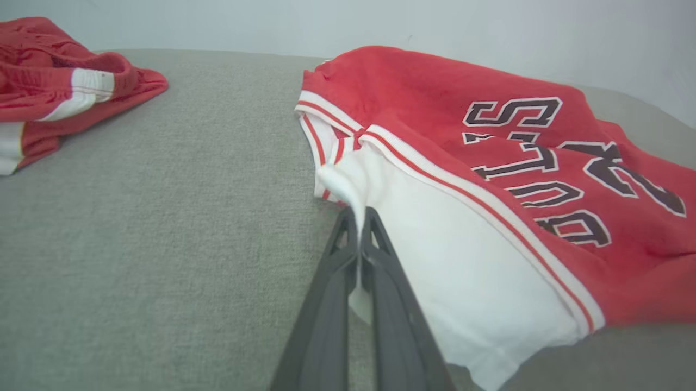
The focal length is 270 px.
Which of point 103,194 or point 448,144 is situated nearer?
point 103,194

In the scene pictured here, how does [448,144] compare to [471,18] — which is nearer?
[448,144]

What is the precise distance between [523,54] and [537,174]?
0.575 meters

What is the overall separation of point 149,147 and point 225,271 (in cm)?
12.1

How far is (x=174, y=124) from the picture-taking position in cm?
20.6

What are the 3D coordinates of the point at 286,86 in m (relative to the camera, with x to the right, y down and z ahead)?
(-0.062, -0.124, 0.267)

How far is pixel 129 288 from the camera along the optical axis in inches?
4.99

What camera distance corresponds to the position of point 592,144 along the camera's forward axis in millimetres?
195

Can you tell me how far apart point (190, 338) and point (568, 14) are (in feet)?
2.760

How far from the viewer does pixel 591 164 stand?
0.187m

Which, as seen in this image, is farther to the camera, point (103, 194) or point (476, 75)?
point (476, 75)

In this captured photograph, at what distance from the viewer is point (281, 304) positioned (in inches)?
5.15

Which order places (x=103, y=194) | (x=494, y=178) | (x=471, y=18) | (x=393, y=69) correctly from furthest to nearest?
(x=471, y=18) → (x=393, y=69) → (x=494, y=178) → (x=103, y=194)

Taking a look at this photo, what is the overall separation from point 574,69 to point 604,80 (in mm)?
118

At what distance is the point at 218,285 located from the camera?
13.3cm

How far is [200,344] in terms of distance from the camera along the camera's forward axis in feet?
0.384

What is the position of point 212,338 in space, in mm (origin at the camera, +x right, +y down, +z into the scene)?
(-62, 61, 119)

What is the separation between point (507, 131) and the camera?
0.699 ft

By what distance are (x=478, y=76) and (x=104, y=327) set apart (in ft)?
0.941

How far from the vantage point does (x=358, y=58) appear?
0.728ft

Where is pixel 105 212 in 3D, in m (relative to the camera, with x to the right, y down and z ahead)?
(-0.143, 0.003, 0.150)

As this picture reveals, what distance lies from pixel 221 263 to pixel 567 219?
0.218 m

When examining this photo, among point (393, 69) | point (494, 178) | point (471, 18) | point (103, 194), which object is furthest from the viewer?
point (471, 18)
